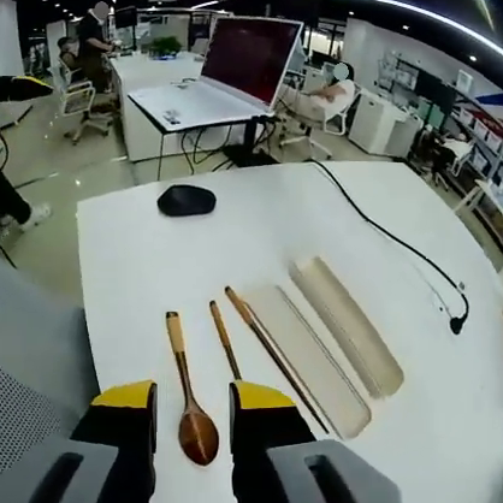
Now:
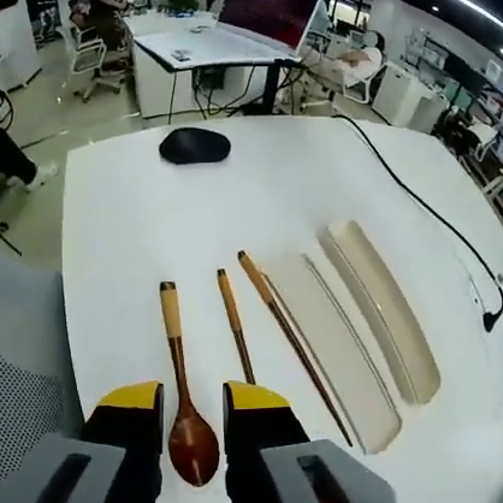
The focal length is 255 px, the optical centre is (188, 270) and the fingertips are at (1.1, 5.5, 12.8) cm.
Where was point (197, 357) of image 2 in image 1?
[198, 367]
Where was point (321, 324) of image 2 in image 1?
[294, 339]
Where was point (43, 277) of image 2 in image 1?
[65, 311]
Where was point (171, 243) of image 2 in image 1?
[171, 282]
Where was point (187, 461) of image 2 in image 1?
[193, 441]
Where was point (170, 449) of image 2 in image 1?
[181, 436]
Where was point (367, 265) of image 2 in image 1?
[331, 291]
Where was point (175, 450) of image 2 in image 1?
[183, 433]
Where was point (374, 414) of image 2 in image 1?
[345, 407]
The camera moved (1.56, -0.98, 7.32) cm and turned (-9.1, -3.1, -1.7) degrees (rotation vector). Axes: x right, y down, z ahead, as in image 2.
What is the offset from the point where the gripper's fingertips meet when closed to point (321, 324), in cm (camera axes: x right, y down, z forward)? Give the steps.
Match in image 1: (294, 339)
Lens distortion: too large to triangulate
Estimated depth ≈ 22.2 cm
Right of the camera ≈ 13.1 cm
Down from the camera ≈ 5.3 cm
From the fingertips = (right, down, depth) − fingertips = (13.1, 5.3, 22.2) − (1.1, 5.5, 12.8) = (12.0, -0.2, 9.4) cm
Between the fingers? no
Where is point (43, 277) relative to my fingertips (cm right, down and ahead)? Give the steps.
Match in image 1: (65, 311)
Lens distortion: too large to triangulate
Estimated depth ≈ 24.6 cm
Right of the camera ≈ -15.7 cm
Down from the camera ≈ 0.7 cm
From the fingertips = (right, down, depth) − fingertips = (-15.7, 0.7, 24.6) − (1.1, 5.5, 12.8) = (-16.8, -4.8, 11.8) cm
Between the fingers? no
